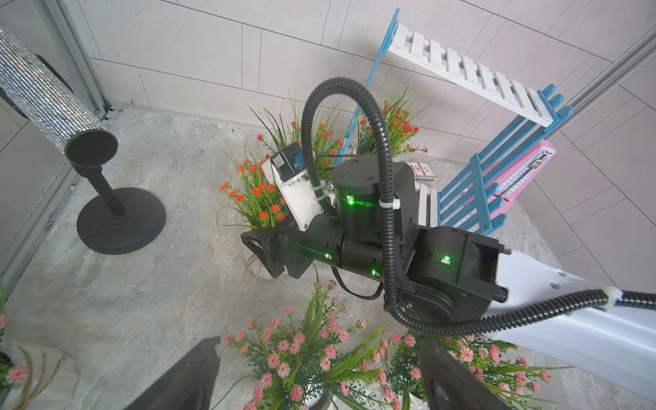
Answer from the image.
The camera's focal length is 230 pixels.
Forward distance along the gripper's pointing direction, fingertips to the black stand @ <121, 219>? Round it. Say it as you would aloud.
Answer: Twenty-five centimetres.
Looking at the gripper, is the black stand @ <121, 219> off to its left or its right?
Answer: Left.
